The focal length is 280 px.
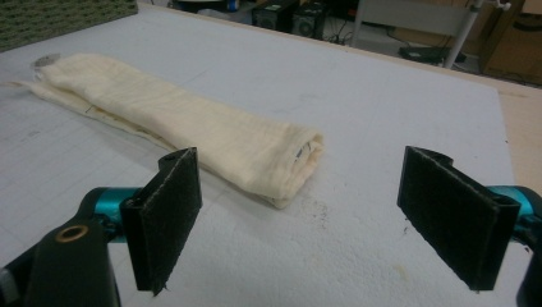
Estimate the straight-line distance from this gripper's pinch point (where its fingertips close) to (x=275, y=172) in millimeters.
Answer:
72

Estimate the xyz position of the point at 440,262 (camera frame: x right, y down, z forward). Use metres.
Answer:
(0.104, 0.067, 0.169)

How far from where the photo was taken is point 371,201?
203 mm

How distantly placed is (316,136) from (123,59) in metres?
0.299

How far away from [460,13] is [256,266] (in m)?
1.901

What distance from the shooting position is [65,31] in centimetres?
42.3

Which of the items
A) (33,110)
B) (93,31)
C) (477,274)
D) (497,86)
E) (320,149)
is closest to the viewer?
(477,274)

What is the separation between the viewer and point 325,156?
237 millimetres

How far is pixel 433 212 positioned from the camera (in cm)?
8.3

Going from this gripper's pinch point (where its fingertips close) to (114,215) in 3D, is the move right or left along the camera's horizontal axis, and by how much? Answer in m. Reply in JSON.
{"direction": "left", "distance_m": 0.048}

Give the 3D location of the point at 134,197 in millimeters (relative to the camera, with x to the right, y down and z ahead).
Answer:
(-34, 11, 69)

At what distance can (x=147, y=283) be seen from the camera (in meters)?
0.068

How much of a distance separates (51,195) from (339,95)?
279mm

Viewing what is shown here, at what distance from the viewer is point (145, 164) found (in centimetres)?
22.2

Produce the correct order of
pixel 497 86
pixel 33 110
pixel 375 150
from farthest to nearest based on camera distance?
pixel 497 86 > pixel 33 110 > pixel 375 150

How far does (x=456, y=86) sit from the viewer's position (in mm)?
344

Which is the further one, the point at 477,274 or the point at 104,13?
the point at 104,13

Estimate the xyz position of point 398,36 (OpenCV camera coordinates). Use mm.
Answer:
(1110, -1014, 2403)

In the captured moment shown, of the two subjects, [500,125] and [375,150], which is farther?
[500,125]

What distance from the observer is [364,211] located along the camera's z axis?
195mm

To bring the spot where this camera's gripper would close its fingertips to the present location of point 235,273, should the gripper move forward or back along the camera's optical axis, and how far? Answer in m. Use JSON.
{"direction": "forward", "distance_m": 0.047}

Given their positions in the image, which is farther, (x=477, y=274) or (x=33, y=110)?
(x=33, y=110)

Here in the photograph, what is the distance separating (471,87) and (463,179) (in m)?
0.344

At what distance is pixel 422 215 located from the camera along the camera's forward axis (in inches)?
3.50

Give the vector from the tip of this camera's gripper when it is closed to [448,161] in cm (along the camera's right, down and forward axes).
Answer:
(4.5, -0.4, -2.8)

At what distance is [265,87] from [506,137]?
250 millimetres

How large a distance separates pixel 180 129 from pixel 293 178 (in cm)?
9.3
